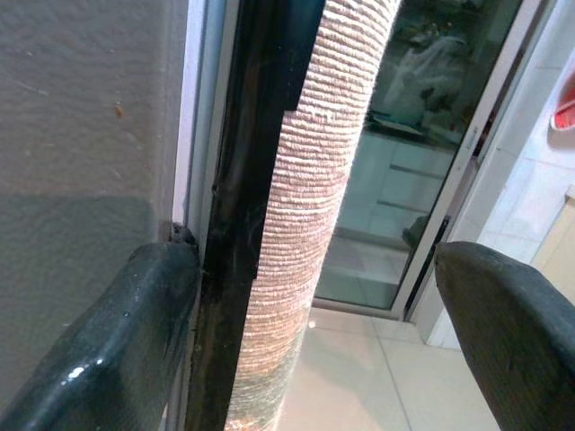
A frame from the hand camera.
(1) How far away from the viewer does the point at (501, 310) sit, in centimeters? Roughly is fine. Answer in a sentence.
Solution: I'd estimate 7 cm.
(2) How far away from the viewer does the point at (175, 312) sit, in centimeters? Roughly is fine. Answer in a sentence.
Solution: I'd estimate 8 cm.
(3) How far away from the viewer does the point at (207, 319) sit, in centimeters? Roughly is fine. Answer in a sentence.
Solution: I'd estimate 9 cm.
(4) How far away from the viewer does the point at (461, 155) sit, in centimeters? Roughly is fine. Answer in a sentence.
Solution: I'd estimate 120 cm.
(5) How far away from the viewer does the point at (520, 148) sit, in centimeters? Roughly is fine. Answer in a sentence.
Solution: I'd estimate 109 cm.
